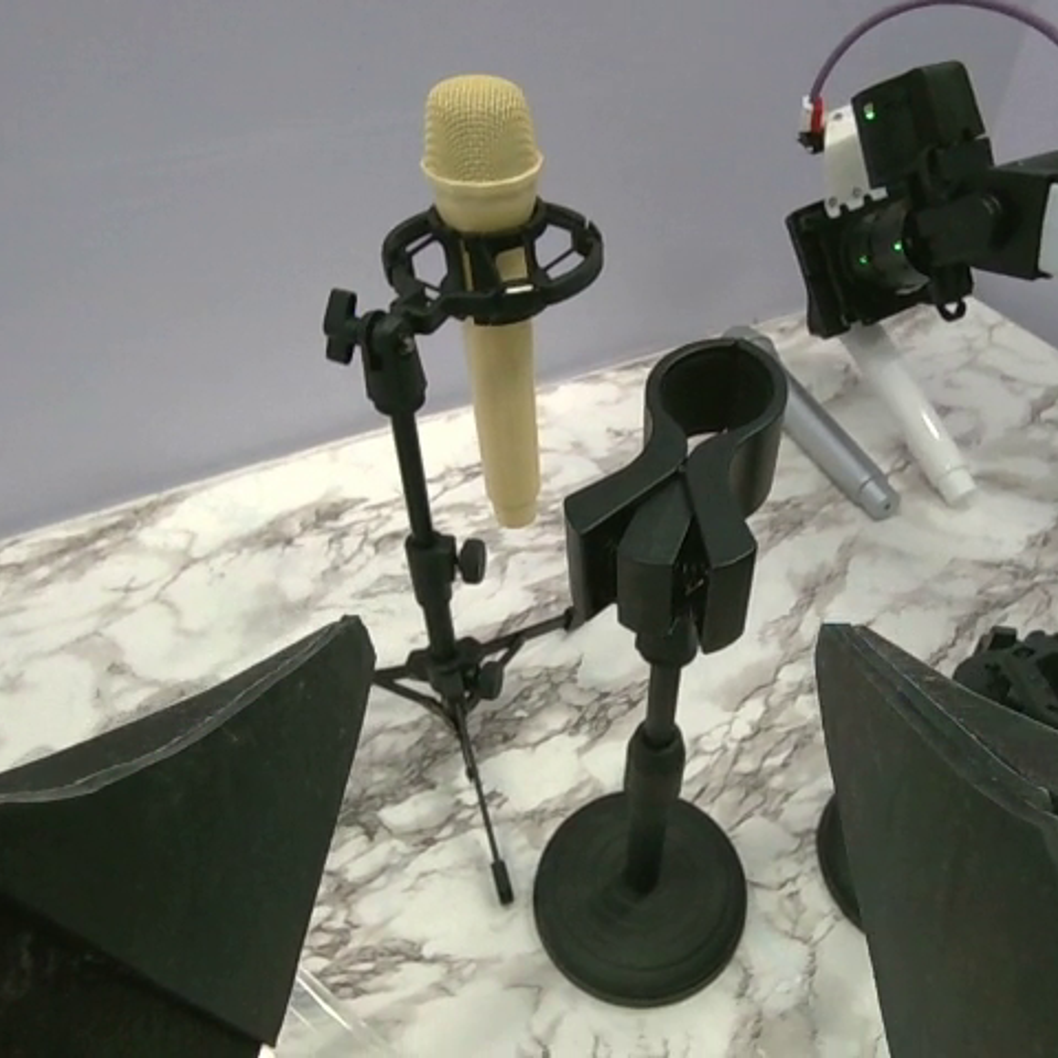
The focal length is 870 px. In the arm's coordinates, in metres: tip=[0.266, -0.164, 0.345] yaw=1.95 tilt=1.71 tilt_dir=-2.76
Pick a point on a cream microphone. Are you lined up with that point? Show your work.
Cream microphone: pixel (481, 164)
Spot straight below the gripper: below the picture
Offset right in the picture ≈ -0.056 m
Offset up in the picture ≈ 0.256 m
Picture right, in the arm's axes = (cos(yaw), sin(yaw)) = (cos(1.95), sin(1.95)) = (-0.370, 0.929)
Picture up, in the arm's axes = (-sin(yaw), cos(yaw)) = (-0.929, -0.370)
Move = offset right × picture right + offset up × picture up = -0.056 × (-0.370, 0.929) + 0.256 × (-0.929, -0.370) = (-0.217, -0.147) m
New position = tip + move = (0.266, -0.164) + (-0.217, -0.147) = (0.049, -0.311) m
Length of the move = √((-0.217)² + (-0.147)²) = 0.262 m
Lined up (within 0.02 m)? 0.262 ≥ 0.02, so no
